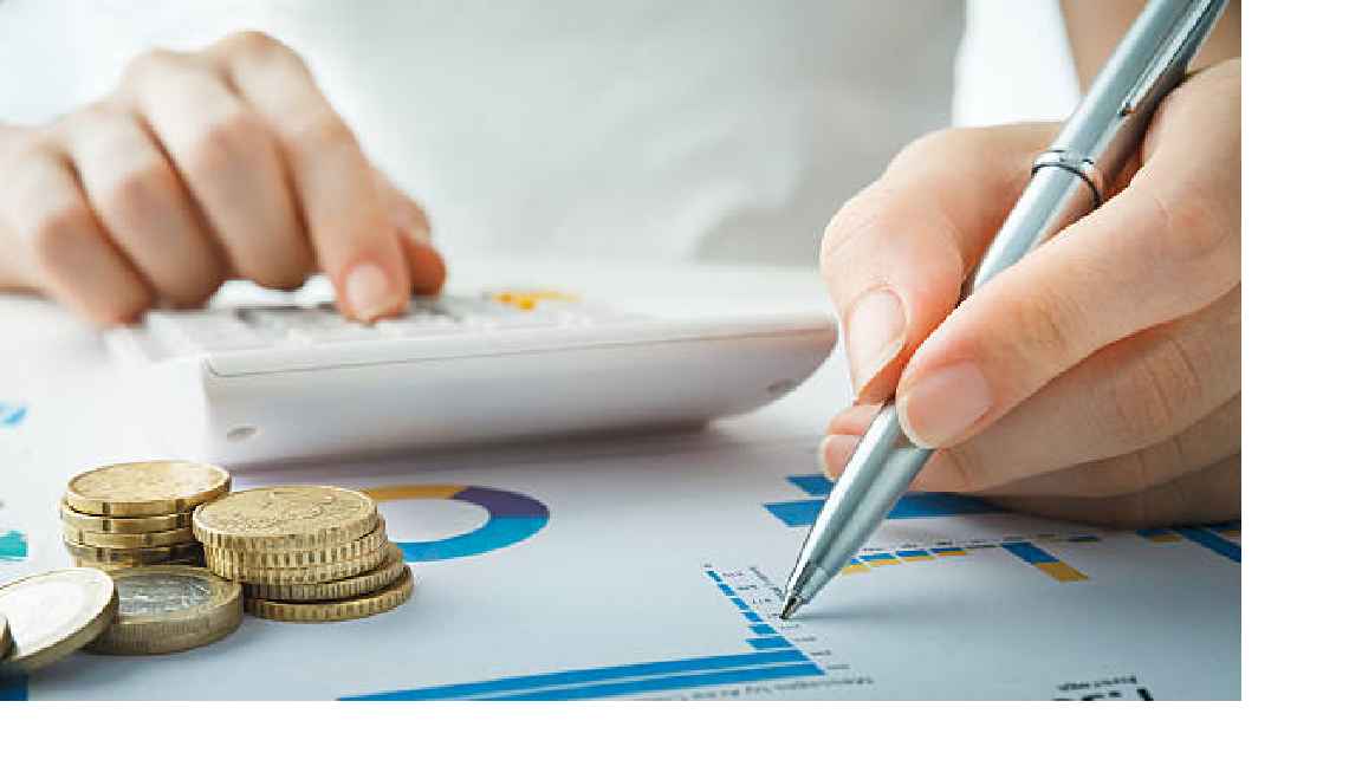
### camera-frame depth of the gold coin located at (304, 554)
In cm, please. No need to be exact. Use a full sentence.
In camera coordinates, the gold coin located at (304, 554) has a depth of 28 cm.

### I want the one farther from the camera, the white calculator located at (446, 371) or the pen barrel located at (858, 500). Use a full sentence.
Of the white calculator located at (446, 371) and the pen barrel located at (858, 500), the camera is farther from the white calculator.

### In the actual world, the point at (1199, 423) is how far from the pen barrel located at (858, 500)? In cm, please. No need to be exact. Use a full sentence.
Going straight from the point at (1199, 423) to the pen barrel located at (858, 500) covers 7 cm.

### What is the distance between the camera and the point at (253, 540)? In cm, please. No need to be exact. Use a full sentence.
The distance from the camera to the point at (253, 540) is 28 cm.

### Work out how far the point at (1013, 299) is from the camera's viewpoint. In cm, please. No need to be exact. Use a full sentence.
From the viewpoint of this photo, the point at (1013, 299) is 28 cm away.

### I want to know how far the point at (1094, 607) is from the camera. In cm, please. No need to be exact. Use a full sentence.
From where the picture was taken, the point at (1094, 607) is about 29 cm away.

